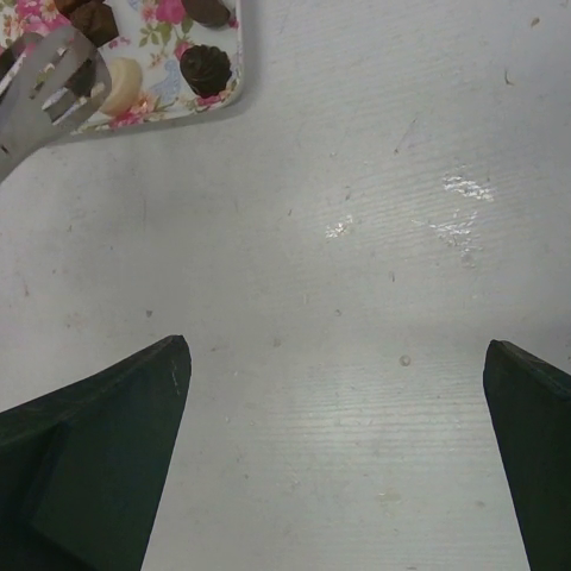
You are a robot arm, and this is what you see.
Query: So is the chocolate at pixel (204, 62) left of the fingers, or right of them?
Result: left
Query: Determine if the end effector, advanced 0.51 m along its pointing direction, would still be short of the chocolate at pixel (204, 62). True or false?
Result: false
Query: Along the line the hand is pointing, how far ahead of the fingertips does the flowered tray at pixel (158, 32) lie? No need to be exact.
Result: approximately 0.24 m
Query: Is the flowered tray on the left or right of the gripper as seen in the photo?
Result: left
